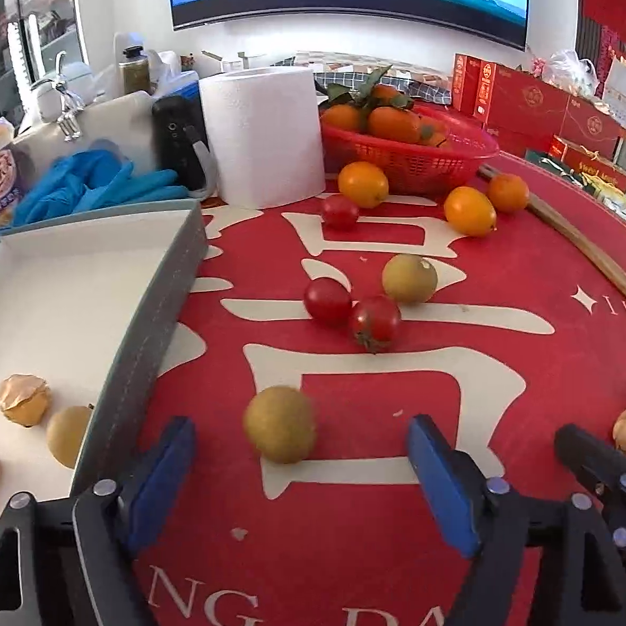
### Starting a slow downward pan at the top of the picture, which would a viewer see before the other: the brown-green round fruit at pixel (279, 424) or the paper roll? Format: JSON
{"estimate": "the paper roll"}

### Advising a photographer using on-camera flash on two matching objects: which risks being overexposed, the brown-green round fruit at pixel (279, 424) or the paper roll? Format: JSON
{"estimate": "the brown-green round fruit"}

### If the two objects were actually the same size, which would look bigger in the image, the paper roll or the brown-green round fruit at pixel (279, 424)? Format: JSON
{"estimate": "the brown-green round fruit"}

